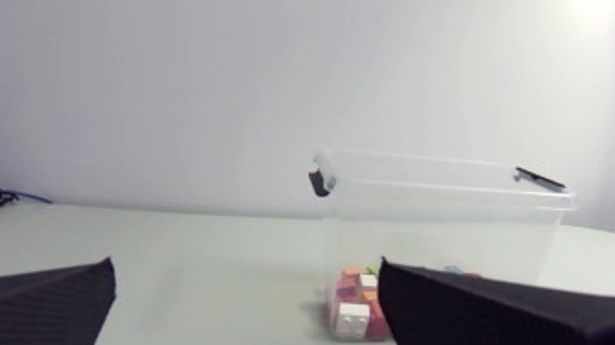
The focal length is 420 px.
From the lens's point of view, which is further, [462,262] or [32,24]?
[32,24]

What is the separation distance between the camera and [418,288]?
9.6cm

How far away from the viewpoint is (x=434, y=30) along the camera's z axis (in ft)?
2.673

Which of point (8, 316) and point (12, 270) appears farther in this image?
point (12, 270)

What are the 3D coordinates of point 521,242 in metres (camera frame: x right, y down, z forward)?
(0.228, 0.073, 0.398)

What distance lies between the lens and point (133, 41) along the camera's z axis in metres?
0.710

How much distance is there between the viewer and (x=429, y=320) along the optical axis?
0.089 metres

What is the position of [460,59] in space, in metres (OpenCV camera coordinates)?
(0.336, -0.237, 0.839)

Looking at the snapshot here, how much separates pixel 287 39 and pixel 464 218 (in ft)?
1.703

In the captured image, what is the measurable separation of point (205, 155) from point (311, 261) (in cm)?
30.3

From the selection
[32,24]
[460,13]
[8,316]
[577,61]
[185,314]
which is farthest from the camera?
[577,61]

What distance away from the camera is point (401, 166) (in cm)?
54.2

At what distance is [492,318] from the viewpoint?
69 mm

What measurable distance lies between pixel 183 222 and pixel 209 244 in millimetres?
114

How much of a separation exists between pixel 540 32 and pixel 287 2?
0.620 meters

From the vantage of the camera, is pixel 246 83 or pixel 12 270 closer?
pixel 12 270

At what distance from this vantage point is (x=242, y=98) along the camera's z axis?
0.772m

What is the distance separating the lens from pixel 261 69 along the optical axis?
0.767 meters

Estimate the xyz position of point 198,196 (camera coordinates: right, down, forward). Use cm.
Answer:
(-21.2, 4.8, 79.7)

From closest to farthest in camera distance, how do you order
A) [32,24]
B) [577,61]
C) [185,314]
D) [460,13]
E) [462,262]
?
[462,262], [185,314], [32,24], [460,13], [577,61]

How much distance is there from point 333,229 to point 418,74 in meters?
0.541

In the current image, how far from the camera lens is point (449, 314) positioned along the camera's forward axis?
8.3cm

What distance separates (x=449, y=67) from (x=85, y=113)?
748 mm
